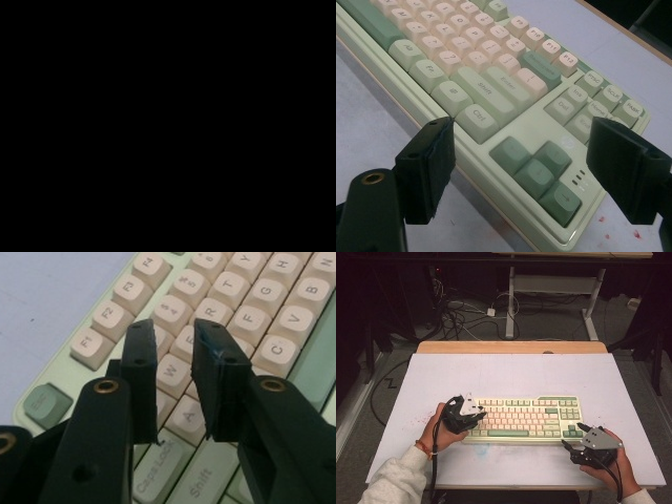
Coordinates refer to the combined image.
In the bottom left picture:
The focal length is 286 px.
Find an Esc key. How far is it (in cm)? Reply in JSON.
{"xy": [46, 403], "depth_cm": 13.8}
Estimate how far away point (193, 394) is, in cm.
13.2
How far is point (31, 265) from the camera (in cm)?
24.3
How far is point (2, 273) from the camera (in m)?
0.248
